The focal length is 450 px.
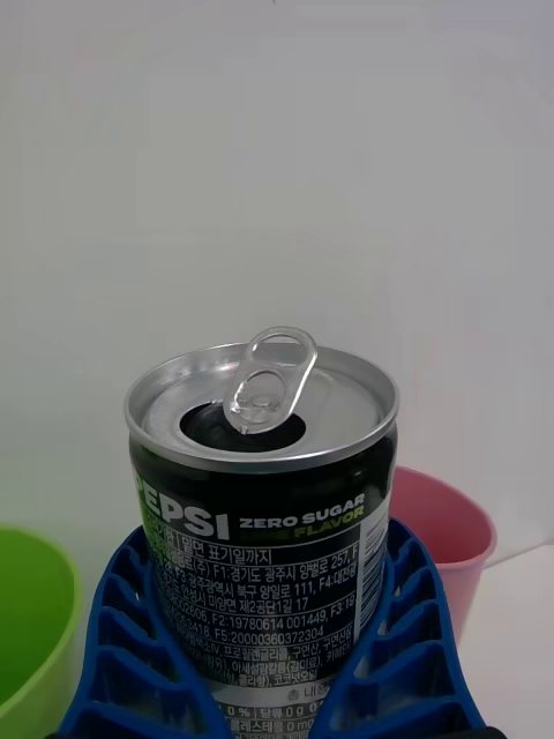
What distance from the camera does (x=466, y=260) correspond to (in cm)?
45.9

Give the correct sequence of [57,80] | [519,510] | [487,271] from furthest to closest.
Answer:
1. [519,510]
2. [487,271]
3. [57,80]

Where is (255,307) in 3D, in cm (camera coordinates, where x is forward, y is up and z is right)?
(35.9, 5.1, -1.5)

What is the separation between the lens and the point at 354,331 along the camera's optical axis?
41.5cm

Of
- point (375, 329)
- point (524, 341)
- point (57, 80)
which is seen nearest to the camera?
point (57, 80)

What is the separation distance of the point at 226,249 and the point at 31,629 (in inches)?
11.34

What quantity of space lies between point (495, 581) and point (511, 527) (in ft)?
0.27

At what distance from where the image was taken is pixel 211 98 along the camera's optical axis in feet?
0.98

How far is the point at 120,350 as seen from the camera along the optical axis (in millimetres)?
316

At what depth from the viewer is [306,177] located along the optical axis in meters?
0.35

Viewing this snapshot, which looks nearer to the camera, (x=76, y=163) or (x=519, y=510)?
(x=76, y=163)

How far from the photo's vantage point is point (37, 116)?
25.6 cm

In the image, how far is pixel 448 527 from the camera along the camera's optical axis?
1.407 feet

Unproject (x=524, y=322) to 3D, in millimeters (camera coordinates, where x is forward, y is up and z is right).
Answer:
(534, 58, 295)

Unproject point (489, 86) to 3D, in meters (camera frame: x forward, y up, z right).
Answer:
(0.411, 0.262, 0.197)

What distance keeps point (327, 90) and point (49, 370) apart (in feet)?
0.93

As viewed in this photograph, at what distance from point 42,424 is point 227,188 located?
0.680 ft

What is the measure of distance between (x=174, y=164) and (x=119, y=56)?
0.214 ft

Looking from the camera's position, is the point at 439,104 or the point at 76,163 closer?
the point at 76,163

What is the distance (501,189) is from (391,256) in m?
0.15

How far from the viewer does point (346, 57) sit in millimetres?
338

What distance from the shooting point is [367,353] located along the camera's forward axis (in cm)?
43.0

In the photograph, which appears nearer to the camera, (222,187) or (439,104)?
(222,187)
